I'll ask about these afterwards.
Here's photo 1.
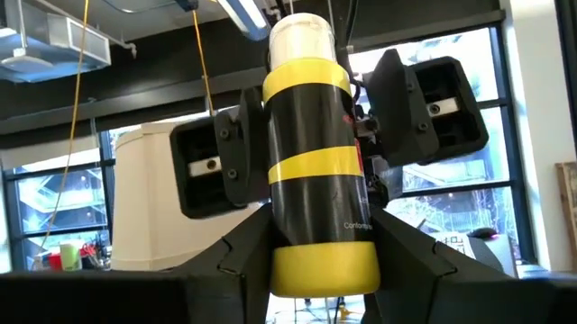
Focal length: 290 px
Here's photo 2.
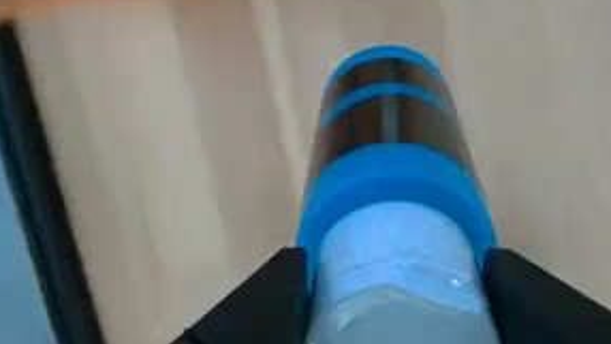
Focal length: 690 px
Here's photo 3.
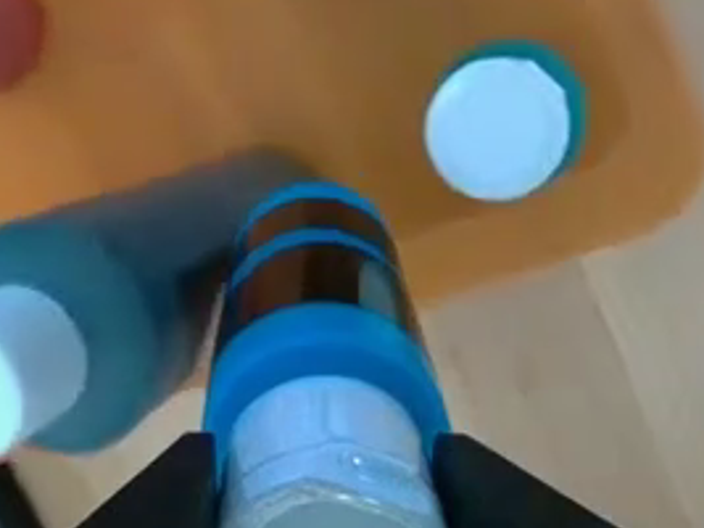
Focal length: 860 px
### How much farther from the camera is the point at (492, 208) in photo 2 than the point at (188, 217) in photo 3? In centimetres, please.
16 centimetres

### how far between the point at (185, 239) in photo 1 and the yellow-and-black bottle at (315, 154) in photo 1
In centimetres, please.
~37 centimetres

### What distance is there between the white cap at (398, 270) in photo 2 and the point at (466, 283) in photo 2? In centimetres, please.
~1 centimetre

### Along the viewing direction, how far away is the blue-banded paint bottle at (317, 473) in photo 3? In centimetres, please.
~9 centimetres

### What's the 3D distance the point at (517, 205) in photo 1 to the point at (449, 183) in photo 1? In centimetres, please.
~72 centimetres

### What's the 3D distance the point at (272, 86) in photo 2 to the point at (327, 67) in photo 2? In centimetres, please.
~3 centimetres

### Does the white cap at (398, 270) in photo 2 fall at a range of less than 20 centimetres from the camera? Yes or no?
yes

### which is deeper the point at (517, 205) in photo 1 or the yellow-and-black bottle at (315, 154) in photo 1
the point at (517, 205) in photo 1

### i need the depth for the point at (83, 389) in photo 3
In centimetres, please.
~15 centimetres

